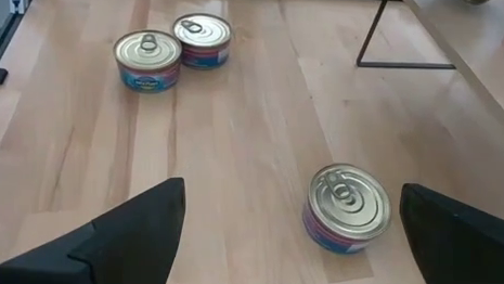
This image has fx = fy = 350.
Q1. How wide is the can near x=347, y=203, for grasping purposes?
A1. 7.9 centimetres

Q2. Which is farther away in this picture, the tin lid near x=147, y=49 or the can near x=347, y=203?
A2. the tin lid

